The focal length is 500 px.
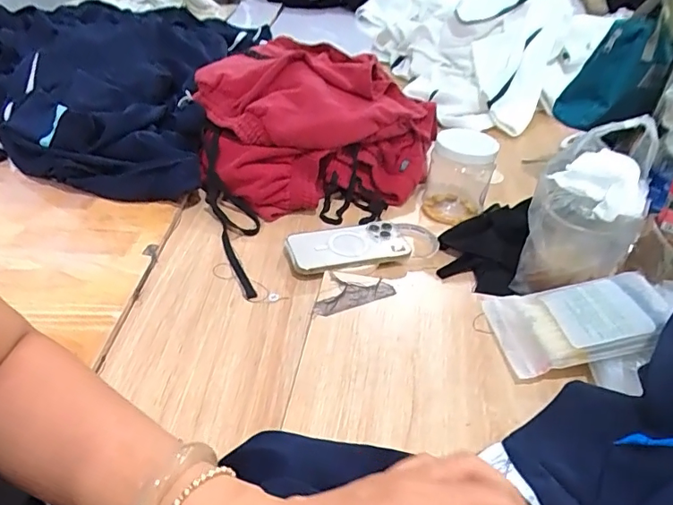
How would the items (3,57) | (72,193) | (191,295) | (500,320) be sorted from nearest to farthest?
1. (500,320)
2. (191,295)
3. (72,193)
4. (3,57)

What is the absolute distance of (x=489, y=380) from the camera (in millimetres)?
479

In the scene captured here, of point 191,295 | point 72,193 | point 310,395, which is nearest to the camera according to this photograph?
point 310,395

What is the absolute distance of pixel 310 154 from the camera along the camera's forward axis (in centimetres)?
74.8

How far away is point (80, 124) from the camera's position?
73.3 centimetres

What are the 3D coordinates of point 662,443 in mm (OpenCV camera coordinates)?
(232, 136, 356)

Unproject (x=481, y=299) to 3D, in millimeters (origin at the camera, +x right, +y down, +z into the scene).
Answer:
(167, 54, 580)

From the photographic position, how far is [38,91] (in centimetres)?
82.1

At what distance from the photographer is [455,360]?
0.50 metres

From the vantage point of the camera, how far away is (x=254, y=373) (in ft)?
1.71

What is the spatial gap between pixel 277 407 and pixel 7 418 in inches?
9.88

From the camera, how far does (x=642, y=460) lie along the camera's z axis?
1.197 ft

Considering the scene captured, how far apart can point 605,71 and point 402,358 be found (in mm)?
571

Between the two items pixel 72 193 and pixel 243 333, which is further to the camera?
pixel 72 193

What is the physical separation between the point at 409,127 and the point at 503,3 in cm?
64.2

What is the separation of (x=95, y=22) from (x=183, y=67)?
34.1 cm

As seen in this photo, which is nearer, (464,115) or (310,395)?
(310,395)

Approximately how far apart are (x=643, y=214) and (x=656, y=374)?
0.20m

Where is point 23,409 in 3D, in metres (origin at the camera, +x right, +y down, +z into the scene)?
(-0.182, 0.091, 0.291)

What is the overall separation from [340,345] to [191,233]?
31.0 cm

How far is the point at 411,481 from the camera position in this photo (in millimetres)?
248

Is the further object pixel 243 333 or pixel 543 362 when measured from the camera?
pixel 243 333

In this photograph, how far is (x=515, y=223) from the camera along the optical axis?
0.69 meters
